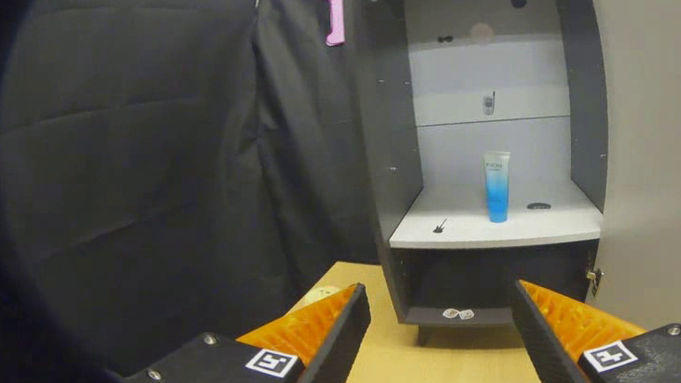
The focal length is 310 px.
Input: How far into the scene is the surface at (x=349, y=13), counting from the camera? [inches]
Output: 14 inches
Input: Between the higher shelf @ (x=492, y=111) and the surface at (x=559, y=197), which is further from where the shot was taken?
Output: the higher shelf @ (x=492, y=111)
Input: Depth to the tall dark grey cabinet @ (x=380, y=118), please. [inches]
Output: 18 inches
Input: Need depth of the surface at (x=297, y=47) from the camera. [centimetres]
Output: 103 centimetres
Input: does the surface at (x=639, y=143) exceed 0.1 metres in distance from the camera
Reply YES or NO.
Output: YES
